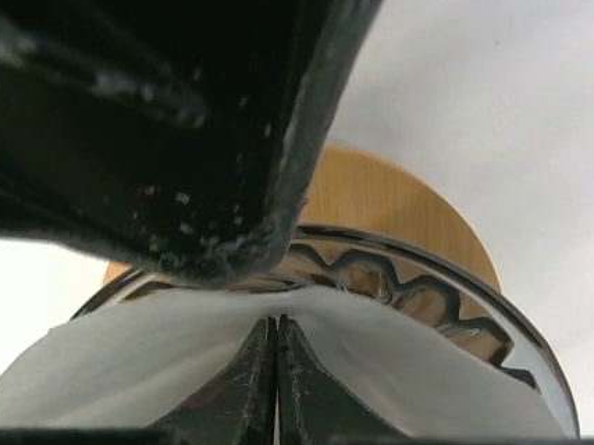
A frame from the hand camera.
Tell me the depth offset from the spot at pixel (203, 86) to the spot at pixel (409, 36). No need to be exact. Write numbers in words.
nineteen centimetres

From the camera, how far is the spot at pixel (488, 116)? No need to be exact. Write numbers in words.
twenty-four centimetres

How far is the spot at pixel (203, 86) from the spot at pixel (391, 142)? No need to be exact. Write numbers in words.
twenty-one centimetres

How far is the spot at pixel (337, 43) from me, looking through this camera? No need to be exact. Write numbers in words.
four centimetres

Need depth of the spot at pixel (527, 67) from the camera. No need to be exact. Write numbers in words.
twenty-four centimetres

